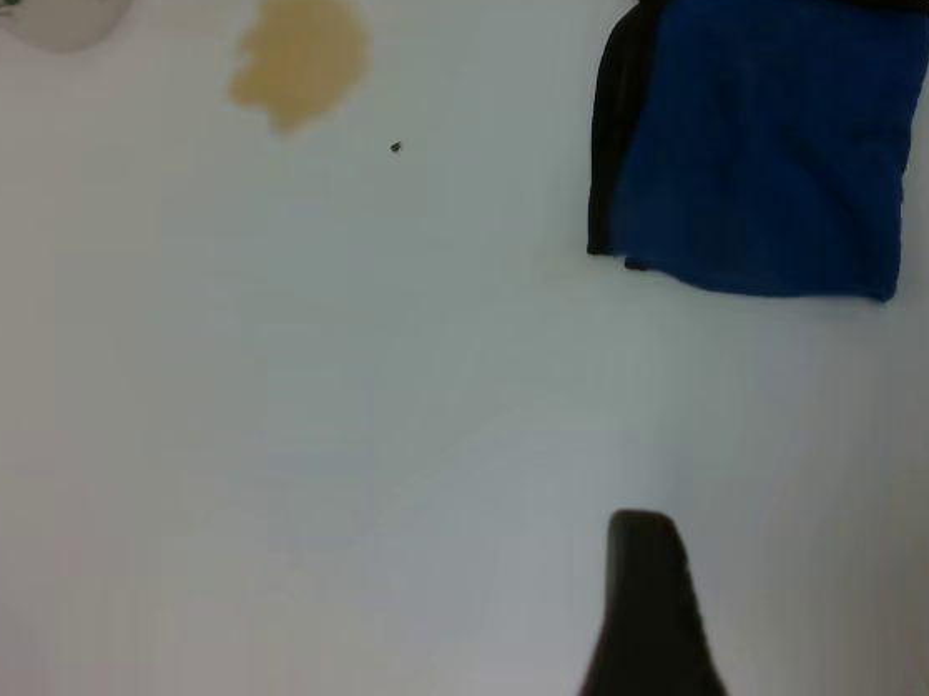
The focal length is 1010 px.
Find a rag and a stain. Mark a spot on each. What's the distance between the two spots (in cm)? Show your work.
Rag: at (773, 130), depth: about 35.8 cm
Stain: at (298, 52), depth: about 40.5 cm
Gap across the image: about 18.0 cm
Depth gap = 40.5 - 35.8 = 4.7 cm
Straight-line distance = sqrt(gap across the image^2 + depth gap^2) = sqrt(18.0^2 + 4.7^2) = 18.6 cm
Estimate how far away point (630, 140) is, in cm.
36.5
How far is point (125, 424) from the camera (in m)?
0.385
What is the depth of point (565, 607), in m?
0.349
